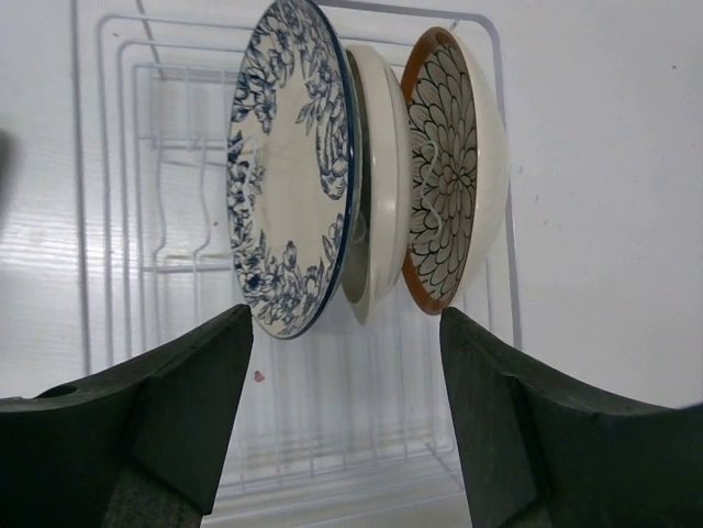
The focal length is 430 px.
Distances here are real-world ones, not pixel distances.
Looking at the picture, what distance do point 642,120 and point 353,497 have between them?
55.3cm

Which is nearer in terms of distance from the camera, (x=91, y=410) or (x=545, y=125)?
(x=91, y=410)

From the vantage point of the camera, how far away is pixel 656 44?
0.547 m

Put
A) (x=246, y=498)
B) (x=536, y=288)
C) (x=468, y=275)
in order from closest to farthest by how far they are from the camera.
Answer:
(x=468, y=275), (x=246, y=498), (x=536, y=288)

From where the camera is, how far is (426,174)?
0.364 m

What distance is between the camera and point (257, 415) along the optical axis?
38.9cm

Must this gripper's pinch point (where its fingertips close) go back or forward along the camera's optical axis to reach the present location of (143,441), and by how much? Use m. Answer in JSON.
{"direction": "back", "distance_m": 0.072}

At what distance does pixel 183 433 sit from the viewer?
9.4 centimetres

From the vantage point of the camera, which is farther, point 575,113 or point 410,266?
point 575,113

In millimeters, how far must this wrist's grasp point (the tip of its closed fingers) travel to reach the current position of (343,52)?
131

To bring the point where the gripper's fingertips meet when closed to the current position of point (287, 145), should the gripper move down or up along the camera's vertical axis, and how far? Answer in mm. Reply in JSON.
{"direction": "up", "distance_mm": 99}

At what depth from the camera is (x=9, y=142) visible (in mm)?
345

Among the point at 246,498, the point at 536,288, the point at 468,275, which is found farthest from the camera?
the point at 536,288

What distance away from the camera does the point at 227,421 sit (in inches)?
4.95

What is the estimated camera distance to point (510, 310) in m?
0.469

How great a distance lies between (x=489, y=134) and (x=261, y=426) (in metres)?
0.313

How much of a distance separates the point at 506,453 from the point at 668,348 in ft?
1.889

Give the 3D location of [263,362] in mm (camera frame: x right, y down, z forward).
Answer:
(-89, 92, 393)

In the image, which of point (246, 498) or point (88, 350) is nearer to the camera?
point (88, 350)

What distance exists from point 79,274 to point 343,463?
28.8 centimetres

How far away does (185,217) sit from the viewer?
38.0 cm

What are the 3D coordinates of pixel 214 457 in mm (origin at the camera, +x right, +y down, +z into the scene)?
(-39, 52, 113)

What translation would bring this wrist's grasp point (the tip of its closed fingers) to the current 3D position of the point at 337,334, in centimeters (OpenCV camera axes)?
(-1.7, 5.2, 26.4)

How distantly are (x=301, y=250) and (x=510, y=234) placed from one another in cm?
28.0

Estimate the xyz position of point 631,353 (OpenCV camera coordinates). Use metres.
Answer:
(0.324, 0.111, 0.512)

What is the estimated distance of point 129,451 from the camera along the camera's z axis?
7.2 cm

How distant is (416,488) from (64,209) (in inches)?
16.20
